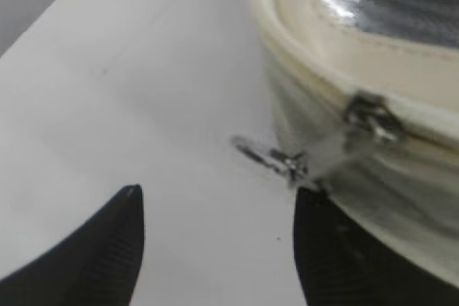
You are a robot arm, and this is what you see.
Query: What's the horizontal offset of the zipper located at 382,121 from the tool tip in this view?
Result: right: 3.4 cm
